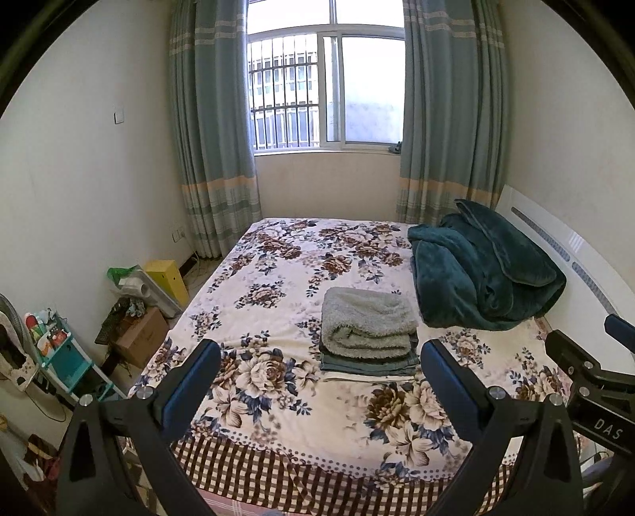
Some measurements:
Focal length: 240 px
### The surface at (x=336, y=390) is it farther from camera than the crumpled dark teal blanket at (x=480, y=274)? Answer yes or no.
No

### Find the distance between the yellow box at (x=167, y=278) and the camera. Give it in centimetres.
155.3 centimetres.

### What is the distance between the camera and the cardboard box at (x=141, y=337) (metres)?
Around 1.202 metres.

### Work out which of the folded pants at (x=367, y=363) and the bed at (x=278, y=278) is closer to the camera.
The folded pants is closer.

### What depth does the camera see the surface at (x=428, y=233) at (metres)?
1.222 metres, roughly.

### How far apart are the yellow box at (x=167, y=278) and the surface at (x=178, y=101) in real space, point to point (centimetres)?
roughly 152.1 centimetres

